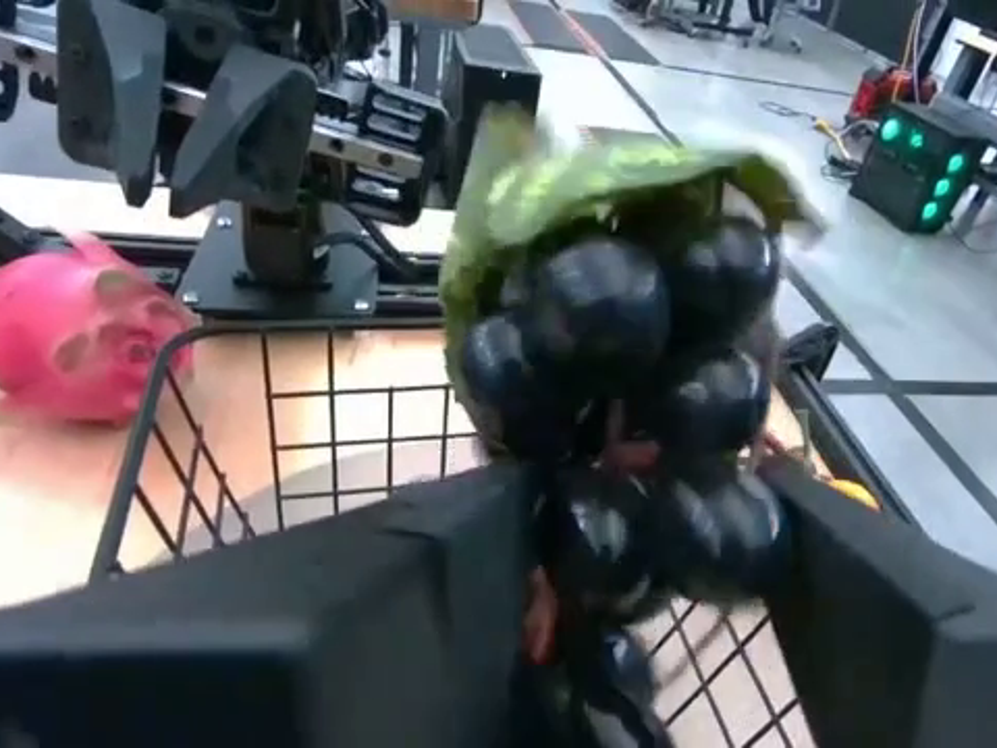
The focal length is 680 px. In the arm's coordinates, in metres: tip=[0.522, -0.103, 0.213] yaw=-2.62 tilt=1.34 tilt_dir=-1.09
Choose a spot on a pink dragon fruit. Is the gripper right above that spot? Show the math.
Pink dragon fruit: pixel (69, 321)
Spot straight below the gripper: (651, 487)
Gap right in the image: about -0.236 m
Gap up in the image: about 0.193 m
Image right, in the arm's axes = (cos(yaw), sin(yaw)) = (cos(-2.62), sin(-2.62)) = (-0.867, -0.498)
Image up, in the arm's axes = (-sin(yaw), cos(yaw)) = (0.498, -0.867)
Move = gap right * image right + gap up * image up = -0.236 * (-0.867, -0.498) + 0.193 * (0.498, -0.867) = (0.301, -0.050) m
Target = tip + move = (0.522, -0.103) + (0.301, -0.050) = (0.823, -0.153) m
Distance to move = sqrt(0.301^2 + (-0.050)^2) = 0.305 m
Lined up (within 0.02 m)? 0.305 >= 0.02, so no
